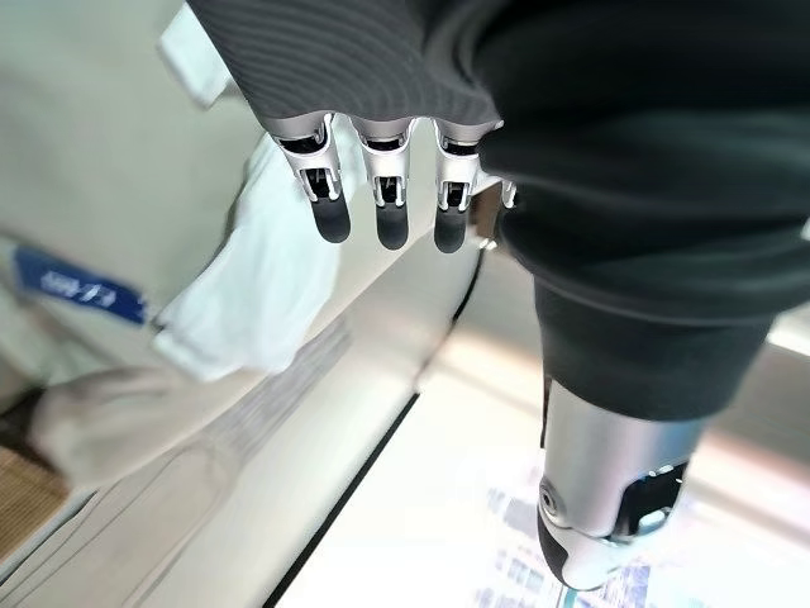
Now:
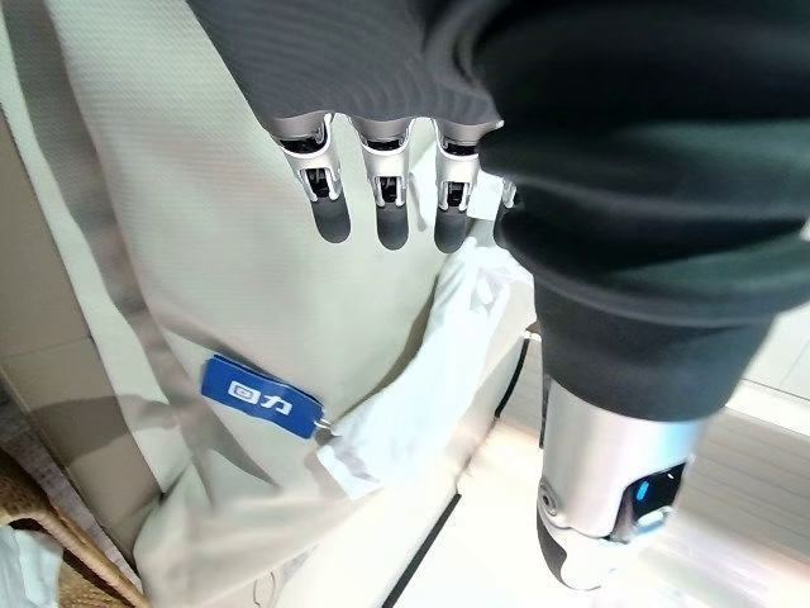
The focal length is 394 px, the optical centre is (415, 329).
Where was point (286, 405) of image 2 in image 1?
[111, 293]
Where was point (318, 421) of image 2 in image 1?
[146, 309]
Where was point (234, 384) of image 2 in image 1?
[50, 272]
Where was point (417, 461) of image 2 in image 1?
[257, 344]
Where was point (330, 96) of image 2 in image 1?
on the gripper
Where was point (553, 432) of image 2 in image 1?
on the gripper
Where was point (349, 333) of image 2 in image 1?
[144, 221]
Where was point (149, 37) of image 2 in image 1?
out of view
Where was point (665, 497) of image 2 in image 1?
on the gripper
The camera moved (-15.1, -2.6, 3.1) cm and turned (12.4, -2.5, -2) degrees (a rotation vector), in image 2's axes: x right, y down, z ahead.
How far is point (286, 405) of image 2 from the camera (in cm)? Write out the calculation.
Same point in image 1: (111, 293)
Lens distortion: small
With the camera's turn undone = (111, 293) rotated by (-12.4, 2.5, 2) degrees = (137, 368)
Parallax in x = 137 − 286 = -149 px
Pixels from centre = 137 − 415 = -278 px
Depth = (focal length × move right − pixels from centre × move ahead) / parallax = (394 × (-15.1) − (-278) × 3.1) / (-149) = (-5949.4 − (-861.8)) / (-149) = -5087.6 / (-149) = 34.1 cm
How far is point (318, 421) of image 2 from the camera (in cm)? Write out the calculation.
Same point in image 1: (146, 309)
Lens distortion: small
With the camera's turn undone = (146, 309) rotated by (-12.4, 2.5, 2) degrees = (167, 385)
Parallax in x = 167 − 318 = -151 px
Pixels from centre = 167 − 415 = -248 px
Depth = (focal length × move right − pixels from centre × move ahead) / parallax = (394 × (-15.1) − (-248) × 3.1) / (-151) = (-5949.4 − (-768.8)) / (-151) = -5180.6 / (-151) = 34.3 cm
